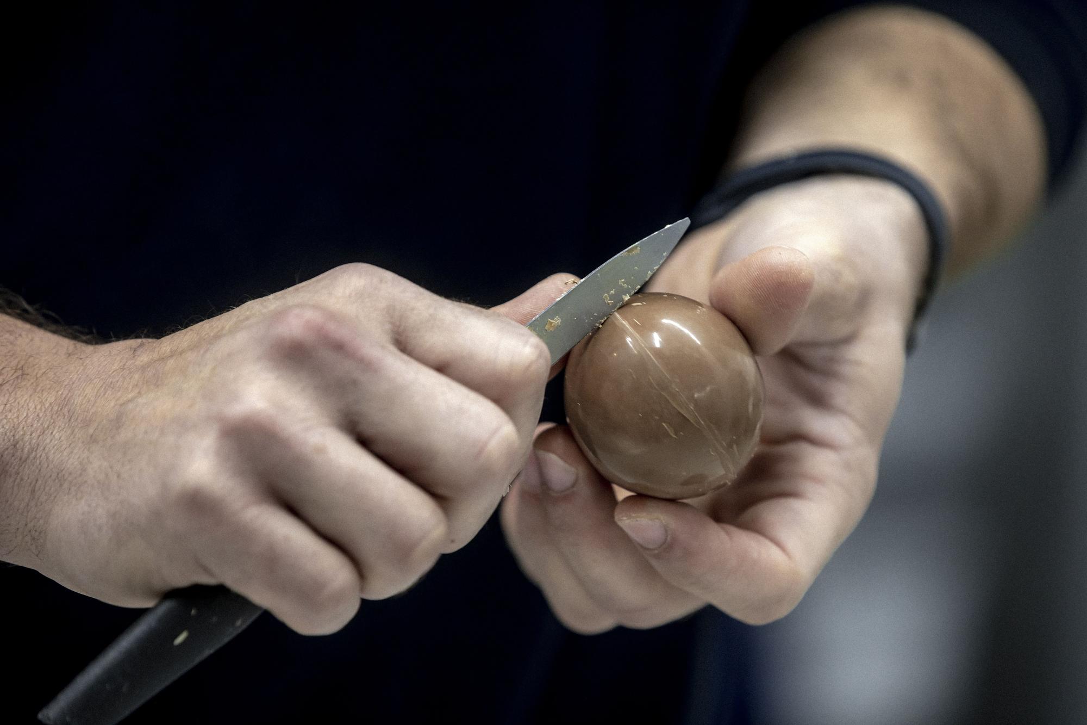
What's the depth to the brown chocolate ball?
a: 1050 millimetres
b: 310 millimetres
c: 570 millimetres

b: 310 millimetres

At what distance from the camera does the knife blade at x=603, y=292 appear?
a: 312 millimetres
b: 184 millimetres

a: 312 millimetres

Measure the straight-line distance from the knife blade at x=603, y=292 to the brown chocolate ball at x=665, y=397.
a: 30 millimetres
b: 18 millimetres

a: 30 millimetres

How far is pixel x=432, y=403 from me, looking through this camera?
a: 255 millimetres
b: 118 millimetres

a: 255 millimetres

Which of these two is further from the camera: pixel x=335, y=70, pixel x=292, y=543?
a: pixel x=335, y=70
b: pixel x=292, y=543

a: pixel x=335, y=70

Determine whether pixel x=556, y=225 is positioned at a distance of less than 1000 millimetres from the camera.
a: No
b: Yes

b: Yes

